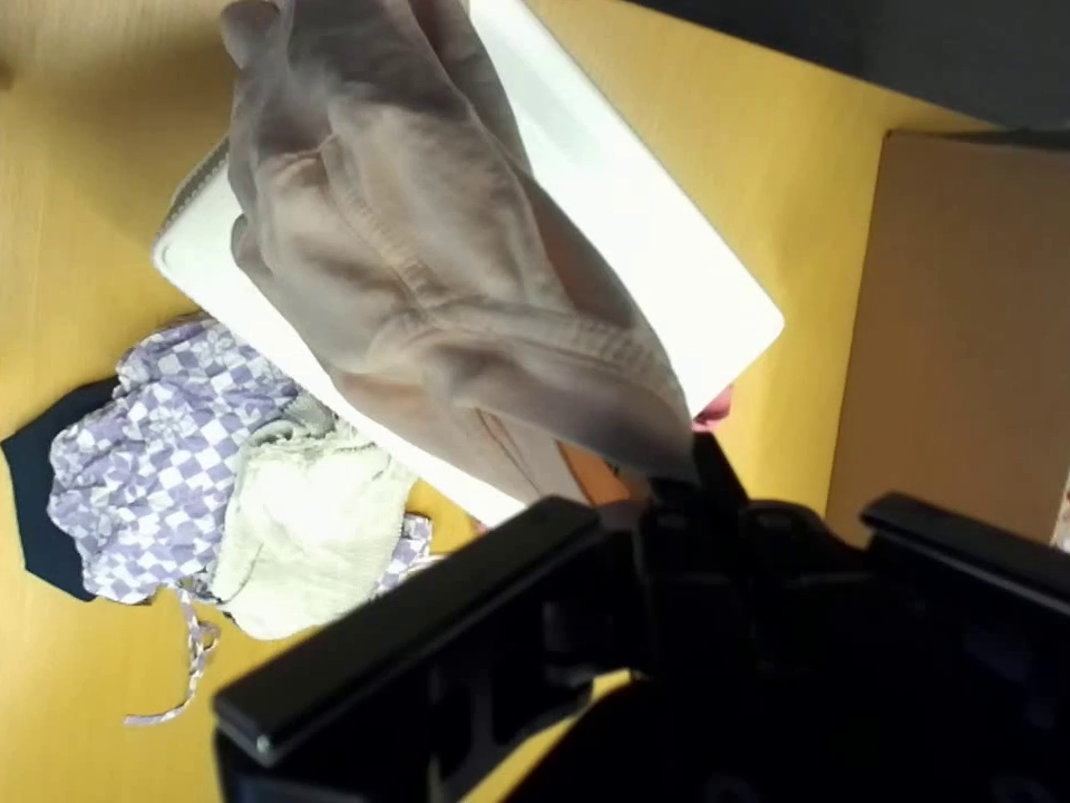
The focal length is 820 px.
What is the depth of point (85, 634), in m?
0.74
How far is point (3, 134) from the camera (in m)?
0.58
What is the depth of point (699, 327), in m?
0.58
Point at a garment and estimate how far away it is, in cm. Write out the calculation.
Position in the image: (143, 458)
Opposite edges: (80, 420), (229, 494)
Apparent span = √((229 - 80)² + (494 - 420)²) = 166 px
Physical span ≈ 12.2 cm
Depth = focal length × physical span / apparent span = 820 × 12.2 / 166 = 60.3 cm
